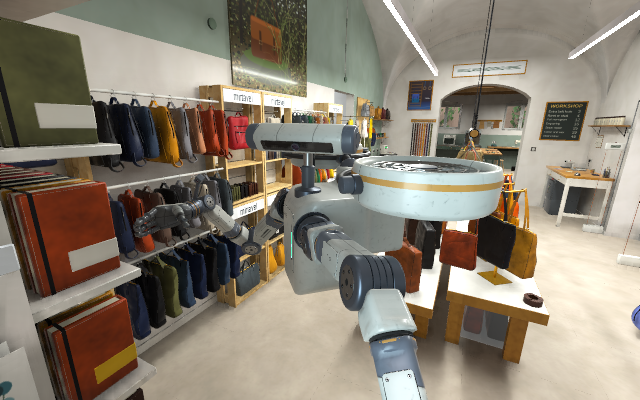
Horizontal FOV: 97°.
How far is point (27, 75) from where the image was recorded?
19.00 inches

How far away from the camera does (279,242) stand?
10.778 ft

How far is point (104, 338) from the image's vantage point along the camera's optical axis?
64.8cm

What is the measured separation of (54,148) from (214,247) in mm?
1860

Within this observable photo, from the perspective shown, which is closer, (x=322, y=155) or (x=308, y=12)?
(x=322, y=155)

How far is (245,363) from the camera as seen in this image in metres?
2.01

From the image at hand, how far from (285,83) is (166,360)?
2797mm

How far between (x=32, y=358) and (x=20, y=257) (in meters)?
0.20

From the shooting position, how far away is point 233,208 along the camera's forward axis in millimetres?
2415

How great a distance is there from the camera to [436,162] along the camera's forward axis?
67.2 centimetres

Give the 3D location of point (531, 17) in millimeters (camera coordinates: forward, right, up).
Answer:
(5182, 3813, 3290)

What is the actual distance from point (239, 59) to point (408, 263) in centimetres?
223.1

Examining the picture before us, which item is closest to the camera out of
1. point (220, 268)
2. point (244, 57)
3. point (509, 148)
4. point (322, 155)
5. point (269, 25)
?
point (322, 155)

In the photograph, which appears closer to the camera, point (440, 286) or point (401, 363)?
point (401, 363)

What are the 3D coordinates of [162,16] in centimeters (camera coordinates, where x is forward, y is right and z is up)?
(191.6, -105.0, 122.3)

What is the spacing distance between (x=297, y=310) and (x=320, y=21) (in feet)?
11.61

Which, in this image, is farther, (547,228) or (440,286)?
(547,228)

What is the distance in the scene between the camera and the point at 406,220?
9.928ft

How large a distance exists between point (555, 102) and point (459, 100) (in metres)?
6.64

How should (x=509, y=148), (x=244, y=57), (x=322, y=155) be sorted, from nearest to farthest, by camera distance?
(x=322, y=155), (x=244, y=57), (x=509, y=148)

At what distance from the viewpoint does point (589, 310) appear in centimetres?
265.4

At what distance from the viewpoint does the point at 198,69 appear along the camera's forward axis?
87.24 inches

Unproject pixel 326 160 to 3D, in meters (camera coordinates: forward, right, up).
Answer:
(1.016, 0.023, 0.140)
